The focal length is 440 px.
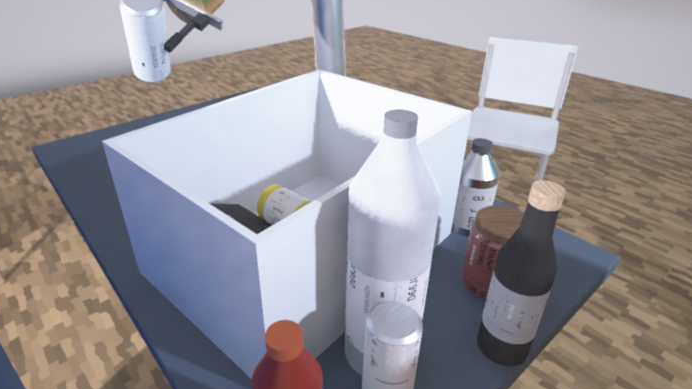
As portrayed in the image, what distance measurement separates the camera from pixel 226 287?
46.0 centimetres

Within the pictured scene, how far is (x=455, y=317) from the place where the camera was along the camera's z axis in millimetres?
607

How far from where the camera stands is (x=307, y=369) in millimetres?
365

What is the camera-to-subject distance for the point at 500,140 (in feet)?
7.187

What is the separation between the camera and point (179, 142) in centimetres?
61.7

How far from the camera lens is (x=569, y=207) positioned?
2.541 metres

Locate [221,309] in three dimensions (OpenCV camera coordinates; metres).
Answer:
(-0.140, 0.128, 0.495)

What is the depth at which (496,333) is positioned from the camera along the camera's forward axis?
52.9 centimetres

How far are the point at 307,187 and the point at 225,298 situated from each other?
41.5cm

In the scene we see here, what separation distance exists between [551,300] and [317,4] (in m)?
0.664

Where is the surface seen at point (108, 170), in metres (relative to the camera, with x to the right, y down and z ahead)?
(-0.505, -0.051, 0.910)

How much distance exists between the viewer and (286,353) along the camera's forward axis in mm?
342

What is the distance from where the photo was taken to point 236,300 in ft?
1.498

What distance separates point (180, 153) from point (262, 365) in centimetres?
36.9

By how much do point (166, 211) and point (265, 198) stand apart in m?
0.151

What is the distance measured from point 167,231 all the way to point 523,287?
40.0 centimetres

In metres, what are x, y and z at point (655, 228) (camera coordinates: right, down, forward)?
(1.595, 0.172, 2.397)
